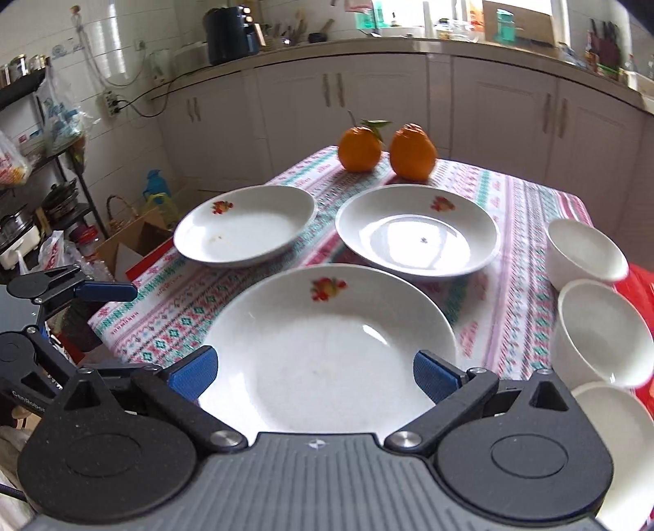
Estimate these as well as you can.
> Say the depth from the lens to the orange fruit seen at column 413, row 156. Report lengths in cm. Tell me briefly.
I'd estimate 43.1 cm.
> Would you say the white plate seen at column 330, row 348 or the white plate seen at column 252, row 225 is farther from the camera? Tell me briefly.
Probably the white plate seen at column 252, row 225.
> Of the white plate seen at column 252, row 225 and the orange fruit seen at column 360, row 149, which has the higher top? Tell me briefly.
It's the orange fruit.
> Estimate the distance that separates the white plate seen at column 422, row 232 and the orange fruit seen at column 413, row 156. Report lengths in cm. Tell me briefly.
I get 16.1 cm.
